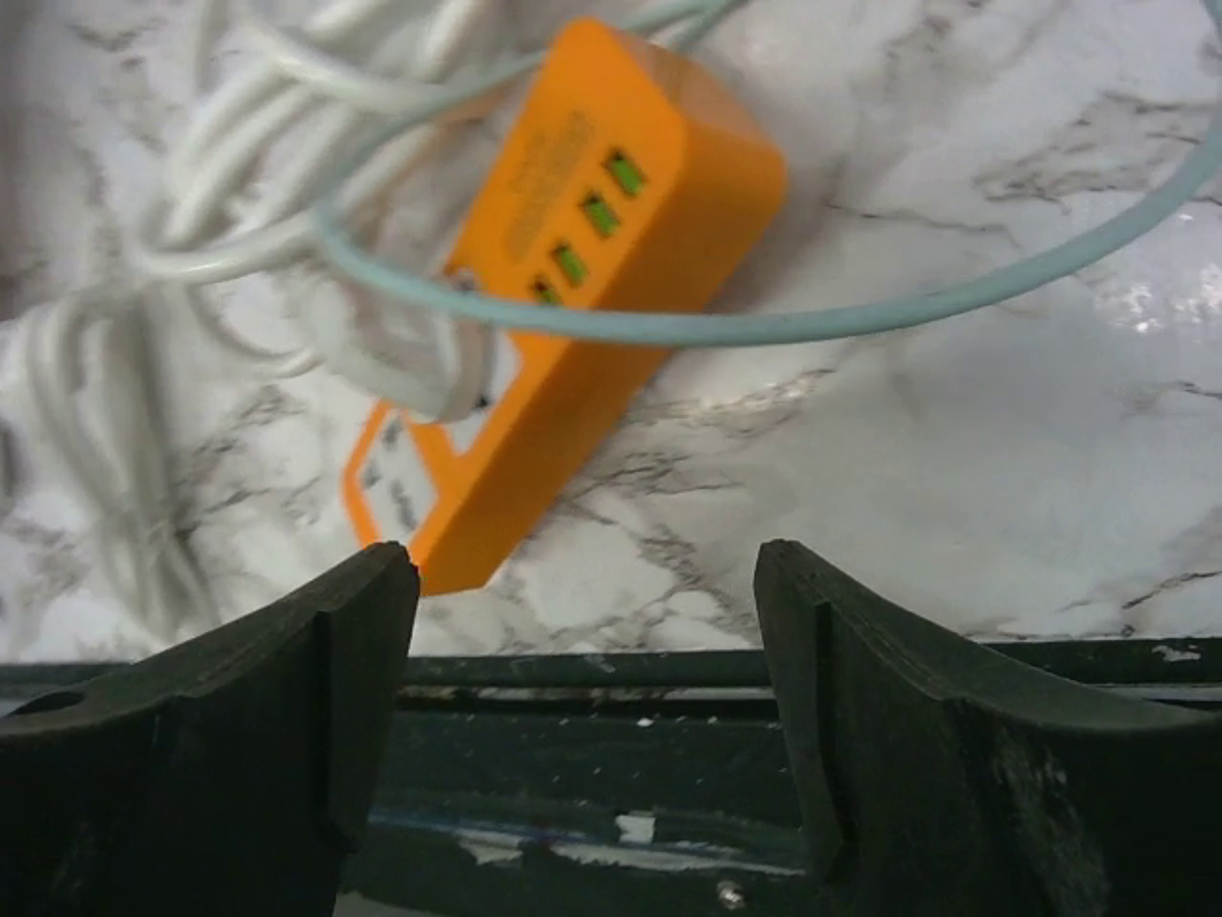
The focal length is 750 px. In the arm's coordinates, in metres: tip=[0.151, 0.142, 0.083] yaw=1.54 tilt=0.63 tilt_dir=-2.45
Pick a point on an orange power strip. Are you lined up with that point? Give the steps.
Orange power strip: at (634, 186)
Where the gripper would land if lowered straight down: (707, 438)
Gap right in the image: about 0.001 m
Gap up in the image: about 0.069 m
Image right, in the arm's axes = (cos(yaw), sin(yaw)) = (cos(1.54), sin(1.54)) = (0.031, 1.000)
Image up, in the arm's axes = (-sin(yaw), cos(yaw)) = (-1.000, 0.031)
Move = gap right * image right + gap up * image up = 0.001 * (0.031, 1.000) + 0.069 * (-1.000, 0.031) = (-0.069, 0.003) m
New position = tip + move = (0.151, 0.142) + (-0.069, 0.003) = (0.082, 0.145) m
Distance to move = sqrt((-0.069)^2 + 0.003^2) = 0.069 m
Lined up (within 0.02 m)? 0.069 >= 0.02, so no
